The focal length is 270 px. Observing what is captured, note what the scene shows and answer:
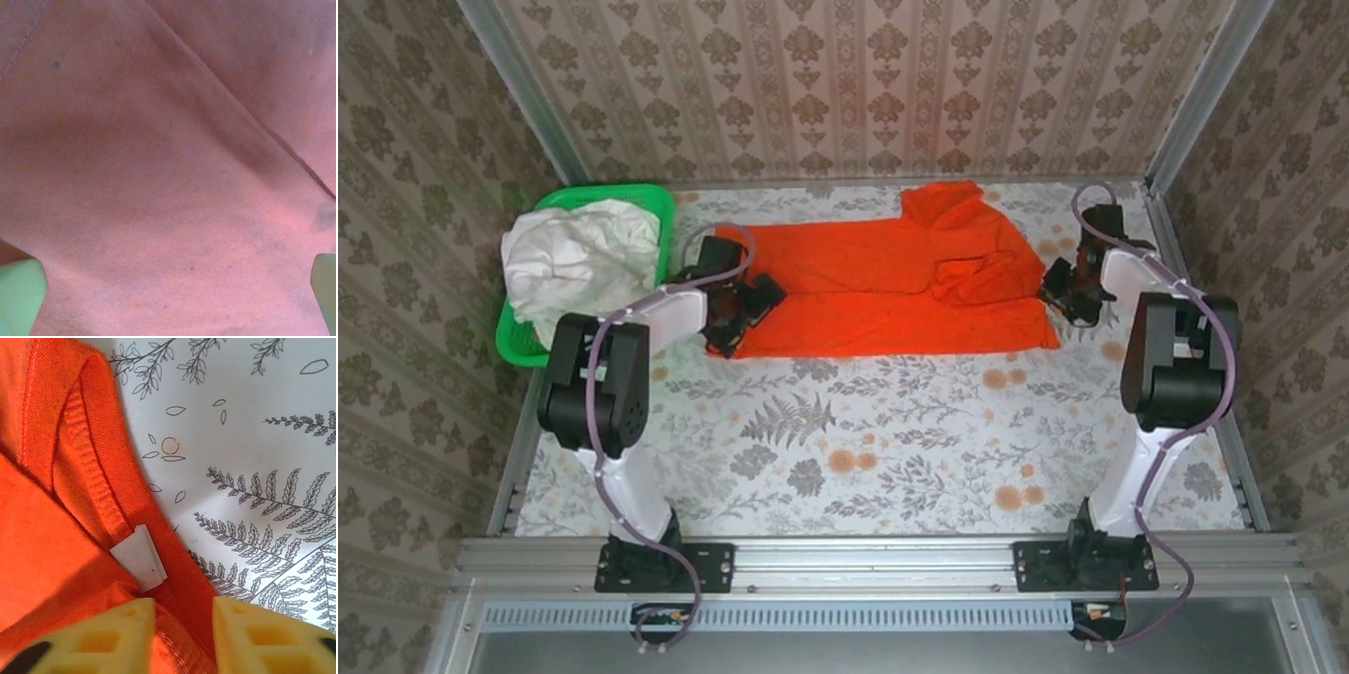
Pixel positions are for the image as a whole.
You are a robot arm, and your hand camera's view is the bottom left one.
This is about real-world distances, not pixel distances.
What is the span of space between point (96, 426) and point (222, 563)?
81mm

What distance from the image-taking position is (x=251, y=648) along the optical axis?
2.33 inches

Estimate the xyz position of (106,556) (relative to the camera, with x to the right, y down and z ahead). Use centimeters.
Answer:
(-2.9, 2.4, 13.0)

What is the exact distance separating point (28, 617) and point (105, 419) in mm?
125

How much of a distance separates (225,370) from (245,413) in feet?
0.057

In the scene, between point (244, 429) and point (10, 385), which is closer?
point (244, 429)

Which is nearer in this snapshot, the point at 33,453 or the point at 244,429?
the point at 244,429

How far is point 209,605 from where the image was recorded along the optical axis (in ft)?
0.391

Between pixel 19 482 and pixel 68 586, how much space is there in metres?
0.059

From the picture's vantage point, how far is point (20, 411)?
0.415 ft

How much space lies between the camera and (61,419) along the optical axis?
12.4cm

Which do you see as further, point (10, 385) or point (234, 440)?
point (10, 385)

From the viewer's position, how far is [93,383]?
0.383 feet

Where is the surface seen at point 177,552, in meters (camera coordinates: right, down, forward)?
(0.005, 0.021, 0.121)

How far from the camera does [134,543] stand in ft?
0.398

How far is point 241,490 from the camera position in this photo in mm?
107

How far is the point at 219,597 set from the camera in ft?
0.286

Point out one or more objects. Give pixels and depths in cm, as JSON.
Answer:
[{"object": "ribbed collar", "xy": [106, 478], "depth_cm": 12.3}, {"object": "table", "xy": [291, 443], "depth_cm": 9.7}, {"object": "white label", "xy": [139, 558], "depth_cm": 12.3}]
